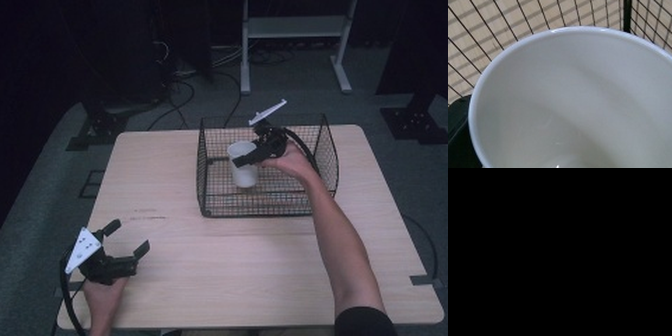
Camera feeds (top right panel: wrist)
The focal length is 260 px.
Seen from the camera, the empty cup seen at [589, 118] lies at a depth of 11.6 cm.
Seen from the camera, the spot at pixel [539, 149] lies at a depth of 11.8 cm.
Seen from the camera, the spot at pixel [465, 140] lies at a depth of 7.1 cm.
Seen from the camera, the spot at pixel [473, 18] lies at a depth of 31.4 cm.
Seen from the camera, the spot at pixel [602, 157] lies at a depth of 13.0 cm.
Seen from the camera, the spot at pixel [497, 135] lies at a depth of 8.2 cm.
